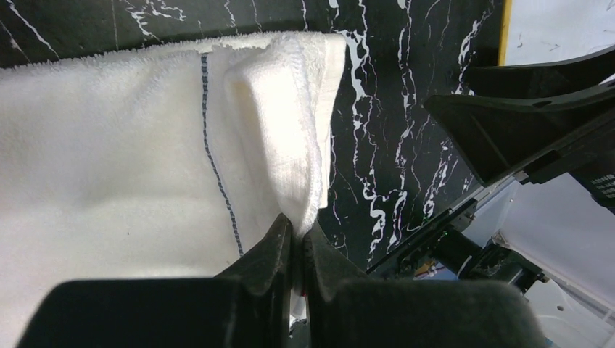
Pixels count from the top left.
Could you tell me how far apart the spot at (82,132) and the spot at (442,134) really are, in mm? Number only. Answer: 368
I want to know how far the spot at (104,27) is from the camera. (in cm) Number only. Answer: 14.9
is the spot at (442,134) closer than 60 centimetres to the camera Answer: Yep
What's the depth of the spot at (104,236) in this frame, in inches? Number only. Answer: 7.6
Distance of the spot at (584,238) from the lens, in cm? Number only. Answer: 62.6
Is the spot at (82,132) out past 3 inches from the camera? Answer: Yep
